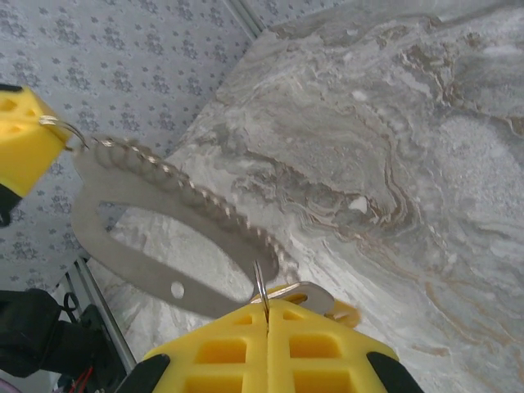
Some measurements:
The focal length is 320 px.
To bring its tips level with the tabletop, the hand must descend 188 mm.
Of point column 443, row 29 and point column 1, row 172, point column 443, row 29 is lower.
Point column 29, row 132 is 254 mm above the tabletop.
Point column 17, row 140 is 256 mm above the tabletop.
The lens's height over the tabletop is 264 mm.
